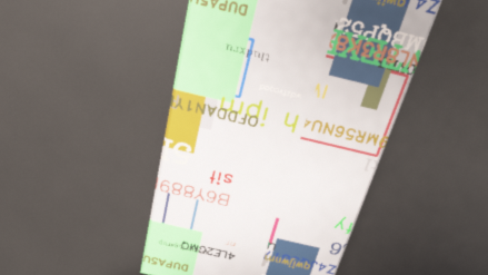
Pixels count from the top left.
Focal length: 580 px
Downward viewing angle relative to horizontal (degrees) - 63 degrees
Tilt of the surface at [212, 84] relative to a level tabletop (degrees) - 0 degrees
